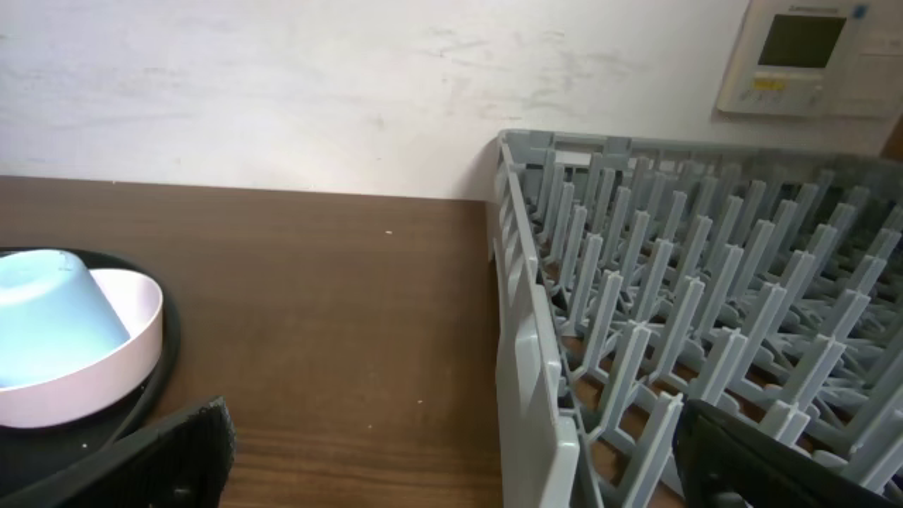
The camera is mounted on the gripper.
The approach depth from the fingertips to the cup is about 14.9 centimeters.
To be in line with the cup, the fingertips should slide 22.6 centimeters left.
